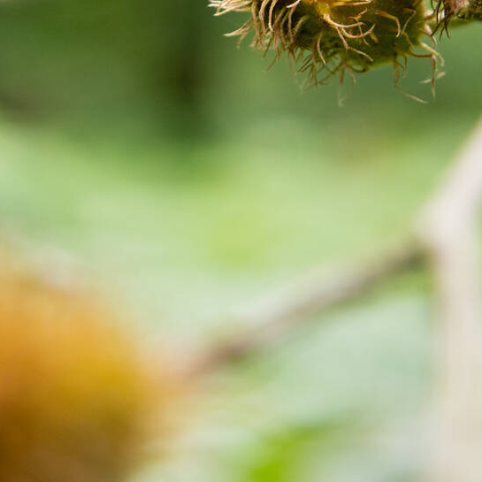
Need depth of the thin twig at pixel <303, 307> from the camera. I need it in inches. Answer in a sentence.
Seen from the camera, the thin twig at pixel <303, 307> lies at a depth of 5.7 inches.
